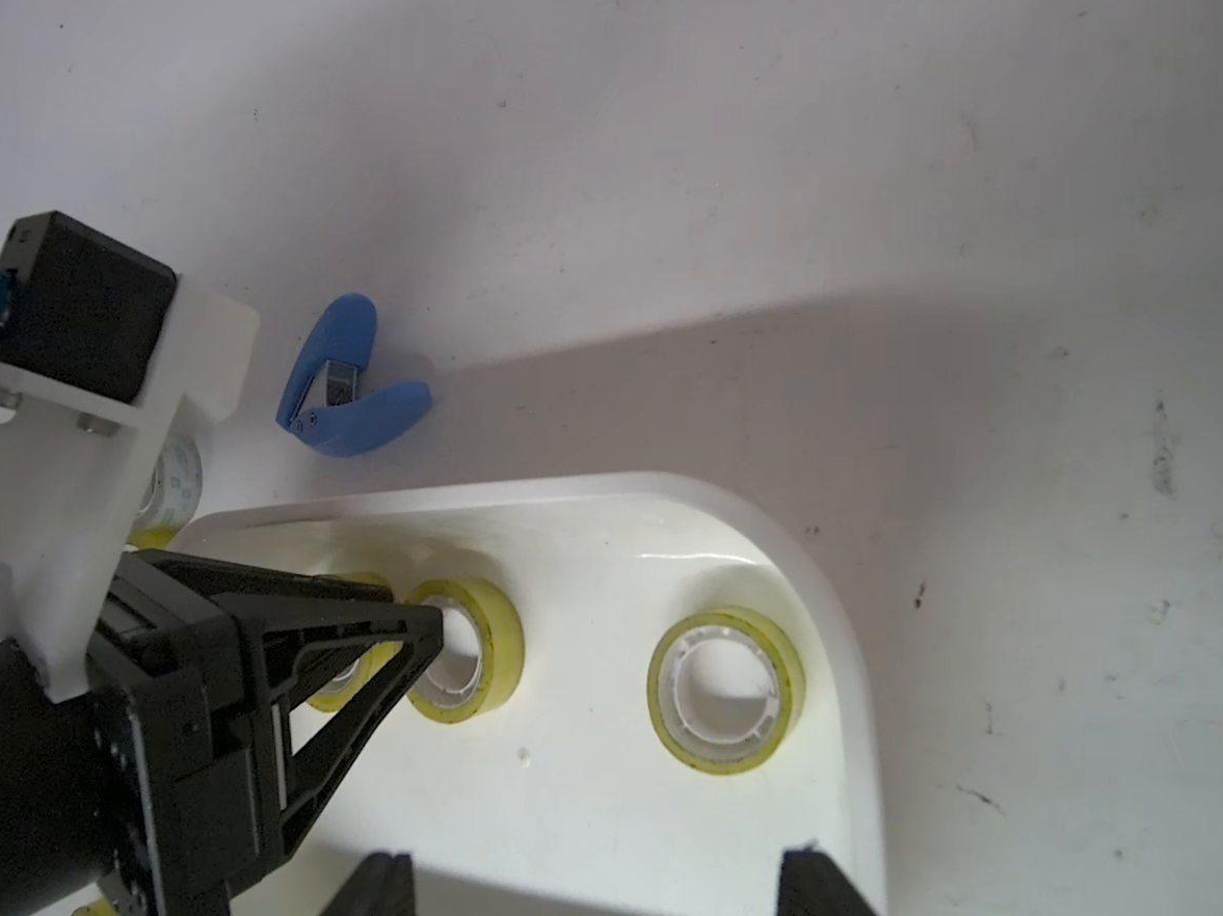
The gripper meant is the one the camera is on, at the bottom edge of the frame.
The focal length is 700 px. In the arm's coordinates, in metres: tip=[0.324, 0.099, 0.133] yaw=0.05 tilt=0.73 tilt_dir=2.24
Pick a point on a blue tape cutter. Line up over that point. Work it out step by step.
Blue tape cutter: pixel (348, 379)
Going straight down, the gripper lands at: (774, 728)
Offset right in the picture ≈ -0.170 m
Offset up in the picture ≈ 0.111 m
Picture right, in the arm's axes = (cos(yaw), sin(yaw)) = (cos(0.05), sin(0.05)) = (0.999, 0.050)
Picture up, in the arm's axes = (-sin(yaw), cos(yaw)) = (-0.050, 0.999)
Move = offset right * picture right + offset up * picture up = -0.170 * (0.999, 0.050) + 0.111 * (-0.050, 0.999) = (-0.175, 0.102) m
New position = tip + move = (0.324, 0.099) + (-0.175, 0.102) = (0.149, 0.201) m
Distance to move = sqrt((-0.175)^2 + 0.102^2) = 0.203 m
Lined up already (within 0.02 m)? 0.203 >= 0.02, so no
